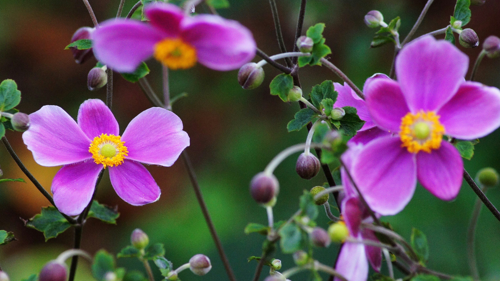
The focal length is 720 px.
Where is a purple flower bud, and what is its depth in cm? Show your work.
Location: (78, 36)
Edges: (79, 63), (84, 26)
Size in the image = sqrt((84 - 79)**2 + (63 - 26)**2) = 37 px
True size ~ 1.6 cm
Depth = focal length * true size / size in the image = 720 * 1.6 / 37 = 31.1 cm
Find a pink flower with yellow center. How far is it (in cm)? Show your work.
Location: (103, 152)
Edges: (28, 149), (189, 143)
Size in the image = sqrt((189 - 28)**2 + (149 - 143)**2) = 161 px
True size ~ 6.7 cm
Depth = focal length * true size / size in the image = 720 * 6.7 / 161 = 30.0 cm
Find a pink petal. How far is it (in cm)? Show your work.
Location: (386, 175)
Edges: (381, 137), (390, 214)
Size in the image = sqrt((390 - 381)**2 + (214 - 137)**2) = 78 px
True size ~ 2.7 cm
Depth = focal length * true size / size in the image = 720 * 2.7 / 78 = 24.9 cm
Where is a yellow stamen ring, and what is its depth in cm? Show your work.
Location: (421, 131)
Edges: (399, 134), (444, 129)
Size in the image = sqrt((444 - 399)**2 + (134 - 129)**2) = 45 px
True size ~ 1.6 cm
Depth = focal length * true size / size in the image = 720 * 1.6 / 45 = 25.6 cm
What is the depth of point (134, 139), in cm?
30.6
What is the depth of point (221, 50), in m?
0.23
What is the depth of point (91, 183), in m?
0.29
